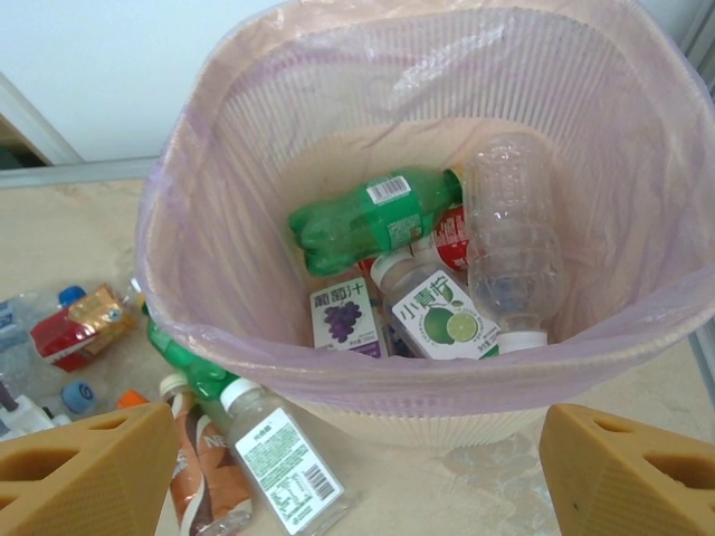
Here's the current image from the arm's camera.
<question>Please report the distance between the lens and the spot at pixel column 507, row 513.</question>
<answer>0.374 m</answer>
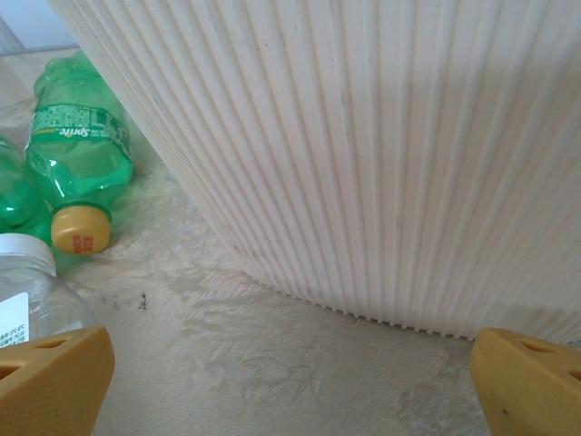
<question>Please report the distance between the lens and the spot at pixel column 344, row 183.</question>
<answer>0.094 m</answer>
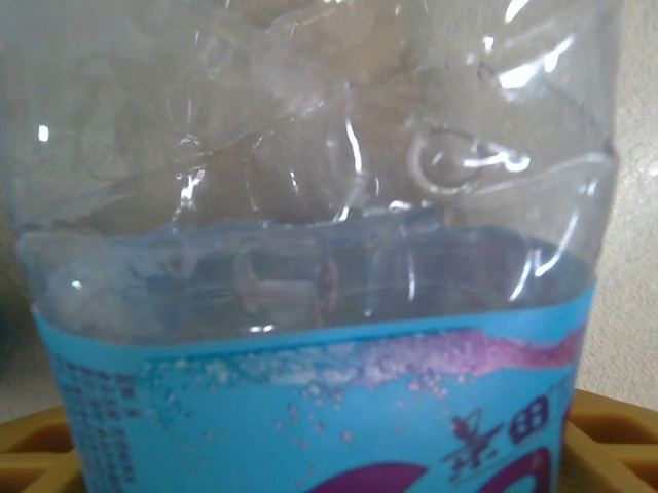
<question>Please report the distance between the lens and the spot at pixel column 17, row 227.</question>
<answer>0.093 m</answer>
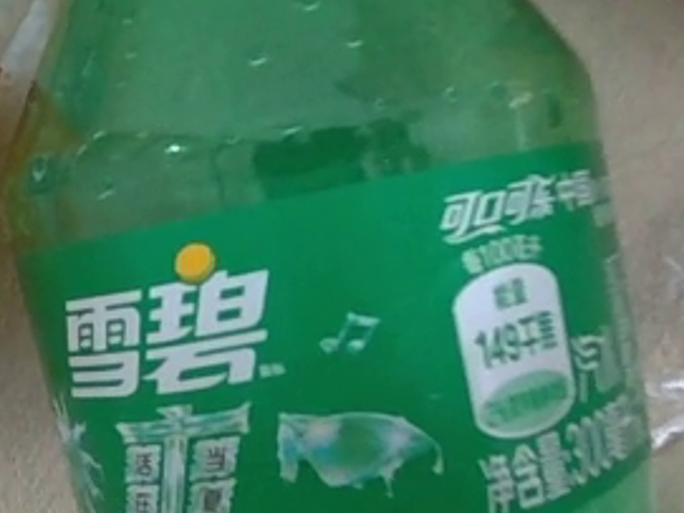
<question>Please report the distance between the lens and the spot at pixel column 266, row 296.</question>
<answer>0.078 m</answer>
